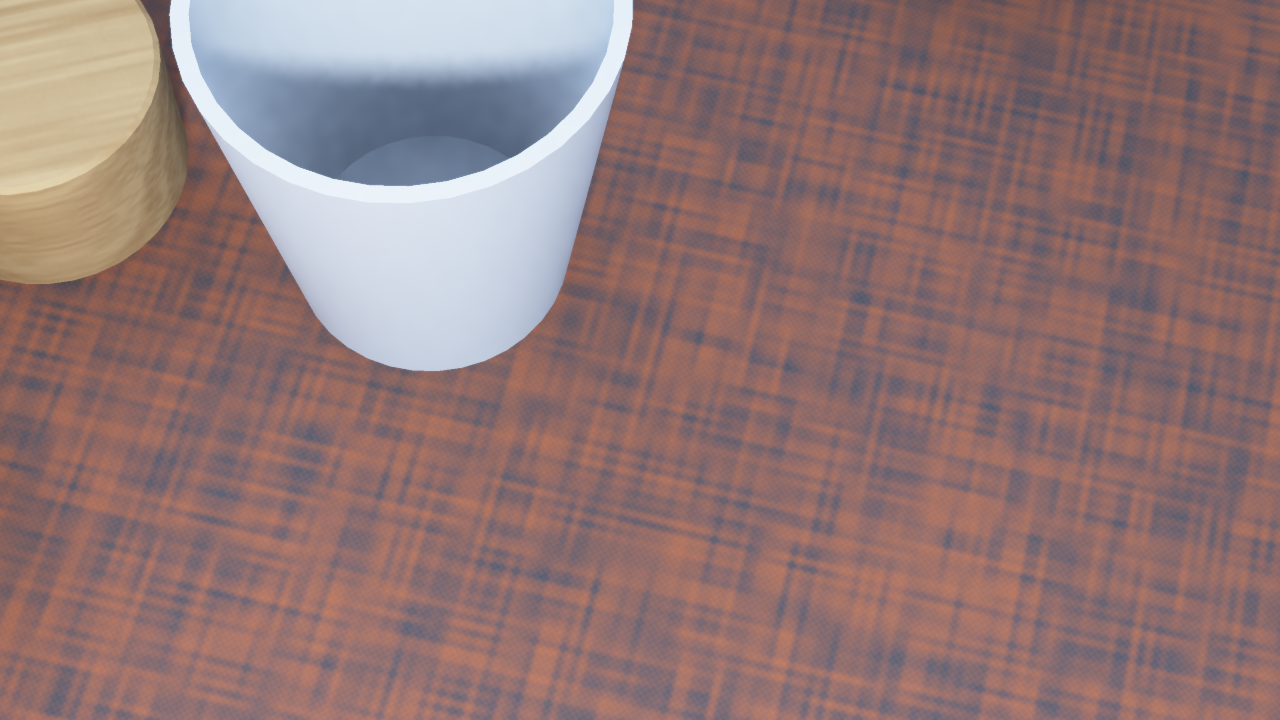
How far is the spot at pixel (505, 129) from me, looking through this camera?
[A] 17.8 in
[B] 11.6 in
[A] 17.8 in
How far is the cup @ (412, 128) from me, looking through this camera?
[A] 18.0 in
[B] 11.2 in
[A] 18.0 in
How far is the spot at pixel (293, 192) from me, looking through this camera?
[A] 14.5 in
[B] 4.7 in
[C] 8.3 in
[A] 14.5 in
